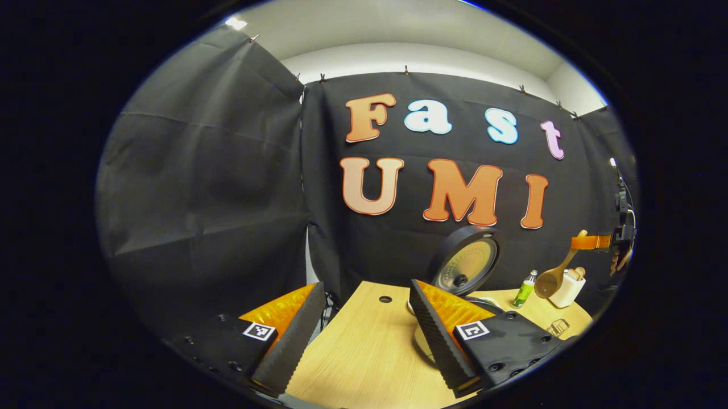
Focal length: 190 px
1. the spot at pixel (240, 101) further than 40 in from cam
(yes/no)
no
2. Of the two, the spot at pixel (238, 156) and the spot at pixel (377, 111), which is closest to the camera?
the spot at pixel (238, 156)
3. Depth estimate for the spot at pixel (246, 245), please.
approx. 24 in
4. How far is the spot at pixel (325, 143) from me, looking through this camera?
approx. 40 in
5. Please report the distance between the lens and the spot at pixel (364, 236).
approx. 38 in
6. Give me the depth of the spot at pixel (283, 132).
approx. 33 in
